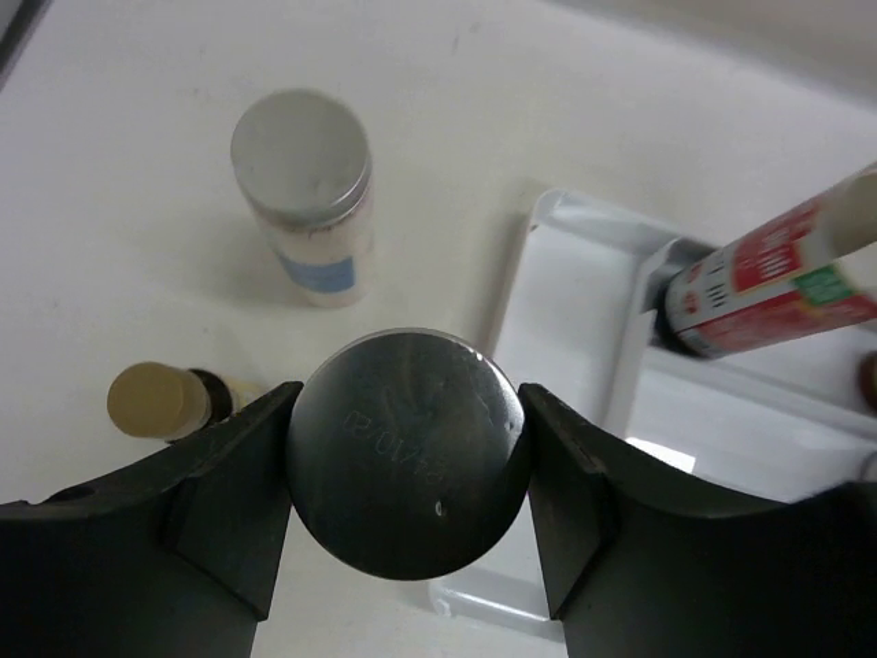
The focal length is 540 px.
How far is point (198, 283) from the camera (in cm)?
35.7
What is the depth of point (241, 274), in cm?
36.1
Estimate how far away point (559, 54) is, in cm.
42.0
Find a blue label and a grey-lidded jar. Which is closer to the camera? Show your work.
Blue label: pixel (333, 277), depth ≈ 29.6 cm
Grey-lidded jar: pixel (299, 147), depth ≈ 22.1 cm
Compare the depths: 22.1 < 29.6
Answer: grey-lidded jar
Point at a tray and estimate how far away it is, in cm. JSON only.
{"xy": [772, 421], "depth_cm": 37.0}
